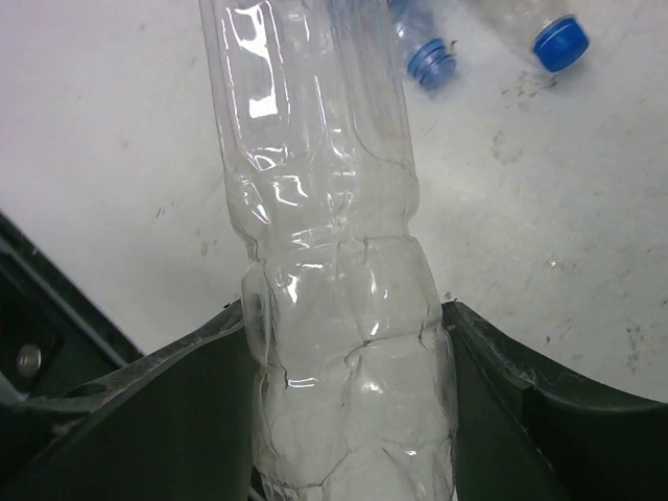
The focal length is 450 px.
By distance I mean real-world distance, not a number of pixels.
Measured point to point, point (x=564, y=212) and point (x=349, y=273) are 25 cm apart.
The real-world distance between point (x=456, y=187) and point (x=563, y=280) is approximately 10 cm.
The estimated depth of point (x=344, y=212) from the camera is 10 cm.
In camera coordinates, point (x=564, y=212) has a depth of 29 cm.
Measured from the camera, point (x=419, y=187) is 33 cm away.
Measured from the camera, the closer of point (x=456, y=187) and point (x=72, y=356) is point (x=456, y=187).
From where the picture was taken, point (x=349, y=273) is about 10 cm away.
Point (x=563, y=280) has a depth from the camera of 29 cm.
